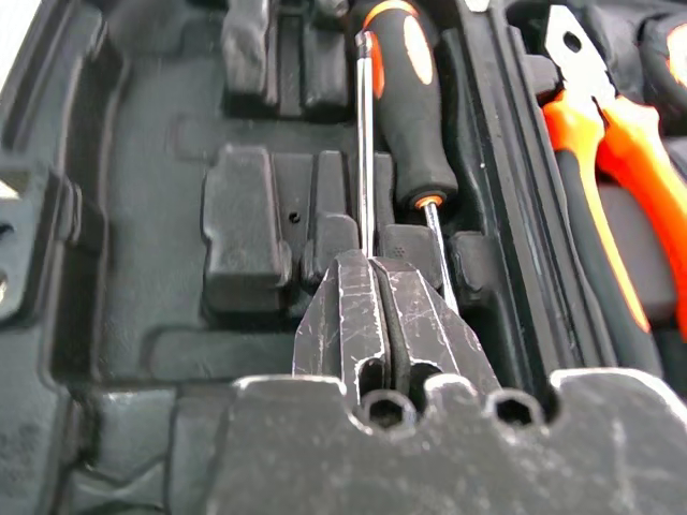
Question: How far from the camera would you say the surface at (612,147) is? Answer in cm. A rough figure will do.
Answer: 15 centimeters from the camera.

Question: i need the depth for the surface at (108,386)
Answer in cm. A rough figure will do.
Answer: Looks like 11 centimeters.

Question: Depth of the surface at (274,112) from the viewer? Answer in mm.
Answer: Its depth is about 148 millimeters.

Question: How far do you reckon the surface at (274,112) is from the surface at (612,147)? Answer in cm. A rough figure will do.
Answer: The distance is about 12 centimeters.

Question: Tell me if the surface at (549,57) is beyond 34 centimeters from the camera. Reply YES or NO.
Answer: NO

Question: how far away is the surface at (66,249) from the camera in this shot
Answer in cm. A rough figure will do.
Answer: About 11 centimeters.

